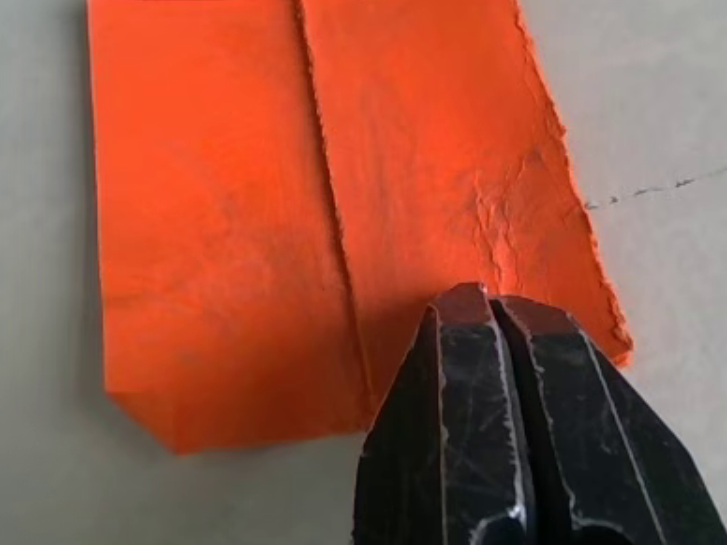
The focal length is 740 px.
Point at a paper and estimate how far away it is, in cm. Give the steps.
Pixel: (326, 128)
Opposite edges: (98, 195), (533, 55)
Size in pixels = √((533 - 98)² + (195 - 55)²) = 457 px
Actual size ≈ 7.3 cm
Distance = focal length × actual size / size in pixels = 740 × 7.3 / 457 = 11.8 cm
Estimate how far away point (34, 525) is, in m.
0.093
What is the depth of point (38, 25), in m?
0.125
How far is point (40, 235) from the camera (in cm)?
11.0
